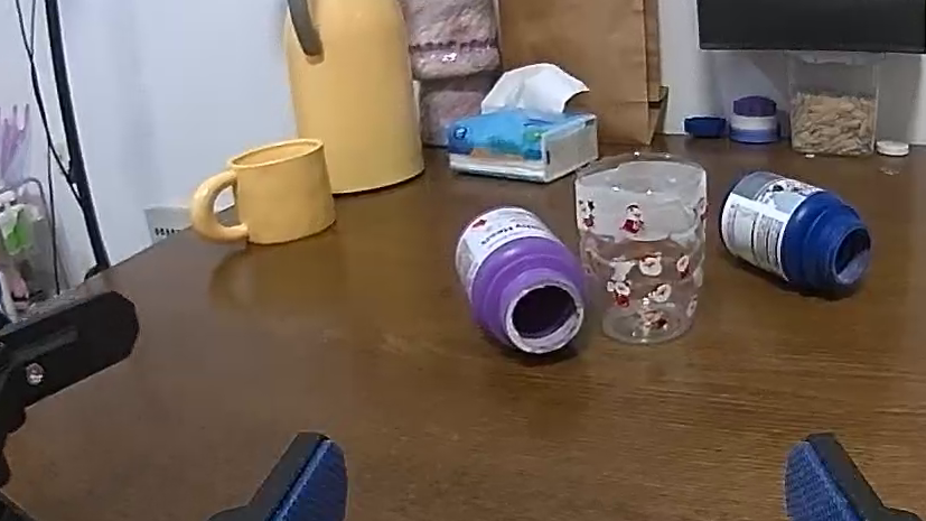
Suppose two grippers wait at opposite side edges of the image. Which one, right or left, has the shorter reach to the yellow mug?
left
For someone opposite the camera, to bring the blue bottle at pixel (791, 229) closer to the yellow jug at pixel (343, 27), should I say move it to your right or left?
right
The cup should sit in the middle of the final image. Adding canvas is not allowed, only trimming: which side, right or left?
left
For someone facing the lens head-on, which arm, right or left, would have to reach across their body to touch the blue bottle at pixel (791, 229)?
right
Would the yellow jug take up more of the picture if it were relocated to the purple-capped bottle at pixel (523, 279)'s position?
yes
Were this image turned on its side clockwise, would the yellow jug be shown below or above the purple-capped bottle at pixel (523, 279)?
above
